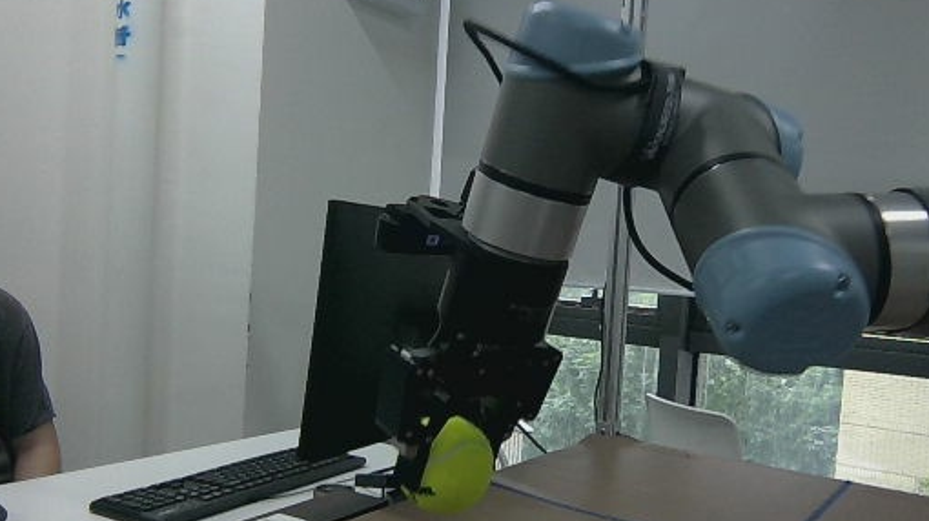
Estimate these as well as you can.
Confirm or deny: the tennis ball @ (456, 476) is wider than 30 millimeters. Yes or no?
Answer:
yes
what is distance between the monitor @ (376, 294) and the tennis ball @ (456, 476)
Answer:
597 millimeters
quick check: the monitor @ (376, 294) or the tennis ball @ (456, 476) closer to cam?
Answer:
the tennis ball
Roughly how long would you say the tennis ball @ (456, 476) is?
Answer:
62 millimeters
